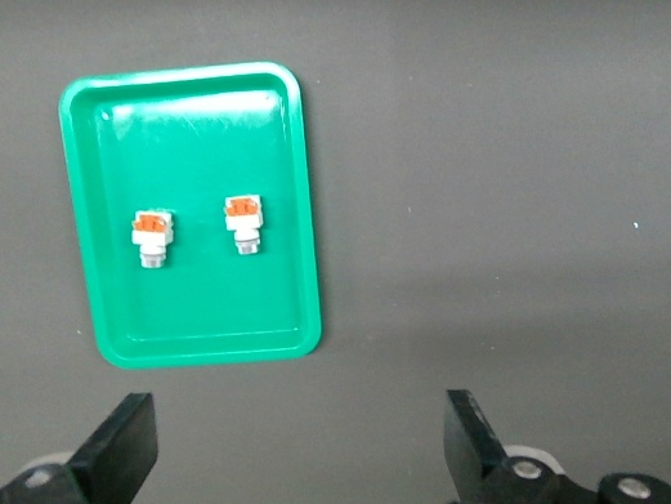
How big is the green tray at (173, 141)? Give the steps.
Real size ≈ 33.1 cm
Edges: (177, 70), (203, 363)
Apparent size = sqrt((203 - 177)^2 + (363 - 70)^2) = 294 px
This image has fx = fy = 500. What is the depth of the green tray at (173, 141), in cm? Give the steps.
Depth = focal length * real size / apparent size = 500 * 33.1 / 294 = 56.3 cm
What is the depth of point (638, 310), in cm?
59.0
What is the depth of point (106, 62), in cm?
55.5
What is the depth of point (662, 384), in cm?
60.5
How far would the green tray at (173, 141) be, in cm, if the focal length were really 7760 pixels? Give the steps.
Depth = focal length * real size / apparent size = 7760 * 33.1 / 294 = 873.7 cm
